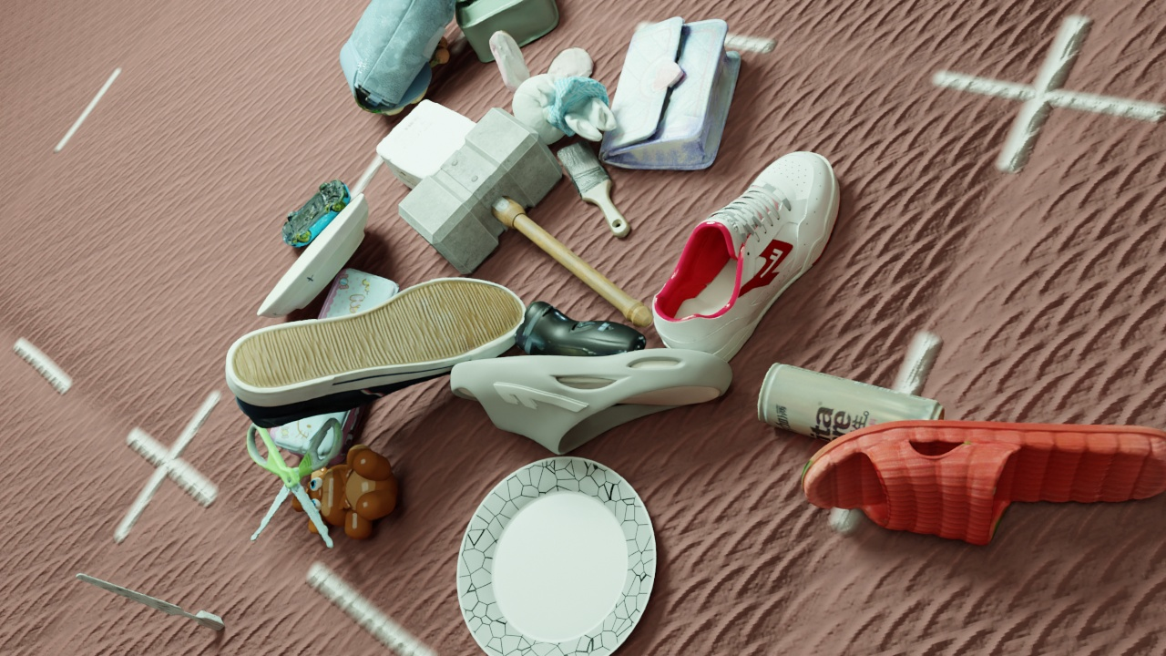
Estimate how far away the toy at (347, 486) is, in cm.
83.4
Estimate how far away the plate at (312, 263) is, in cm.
96.6
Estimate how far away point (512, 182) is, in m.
0.82
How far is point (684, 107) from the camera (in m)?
0.86
